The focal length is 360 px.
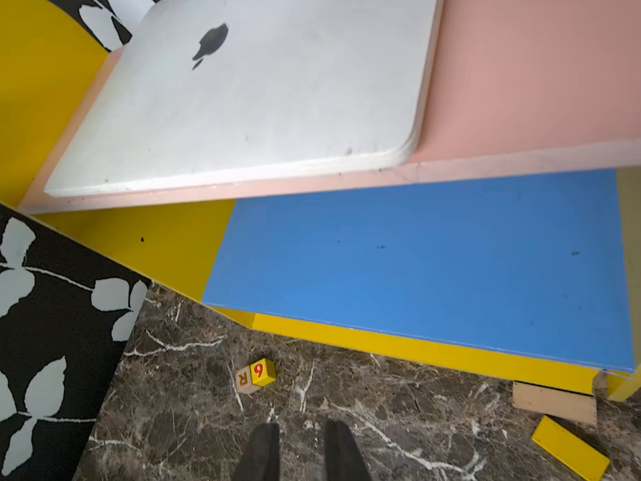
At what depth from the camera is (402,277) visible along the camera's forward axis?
0.416 metres

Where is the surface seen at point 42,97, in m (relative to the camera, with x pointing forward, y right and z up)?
(0.347, -0.288, 0.138)

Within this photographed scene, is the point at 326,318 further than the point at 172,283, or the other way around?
the point at 172,283

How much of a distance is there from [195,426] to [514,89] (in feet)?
2.182

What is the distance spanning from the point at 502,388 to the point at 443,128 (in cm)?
41.2

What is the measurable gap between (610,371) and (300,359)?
0.392m

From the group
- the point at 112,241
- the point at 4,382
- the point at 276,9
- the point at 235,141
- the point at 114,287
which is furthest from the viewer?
the point at 114,287

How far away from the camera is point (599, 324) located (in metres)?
0.320

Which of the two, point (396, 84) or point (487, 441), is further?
point (487, 441)

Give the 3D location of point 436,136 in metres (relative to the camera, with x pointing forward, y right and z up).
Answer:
(0.139, 0.043, 0.037)

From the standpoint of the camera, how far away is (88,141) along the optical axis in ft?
0.926

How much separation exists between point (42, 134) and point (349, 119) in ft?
1.194

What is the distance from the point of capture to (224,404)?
611mm

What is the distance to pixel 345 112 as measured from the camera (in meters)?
0.151

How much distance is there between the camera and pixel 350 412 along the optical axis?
0.516 meters

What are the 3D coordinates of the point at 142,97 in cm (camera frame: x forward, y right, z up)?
(26.8, -14.0, 10.4)

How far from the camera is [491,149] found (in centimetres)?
12.7

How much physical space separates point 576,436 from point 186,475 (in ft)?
1.807

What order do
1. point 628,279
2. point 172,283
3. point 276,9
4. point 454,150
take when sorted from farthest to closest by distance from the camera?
point 172,283 → point 628,279 → point 276,9 → point 454,150

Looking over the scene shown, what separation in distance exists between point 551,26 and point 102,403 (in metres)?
0.948

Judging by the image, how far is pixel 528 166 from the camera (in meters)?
0.125

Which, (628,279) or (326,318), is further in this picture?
(326,318)

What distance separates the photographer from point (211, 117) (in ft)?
0.670
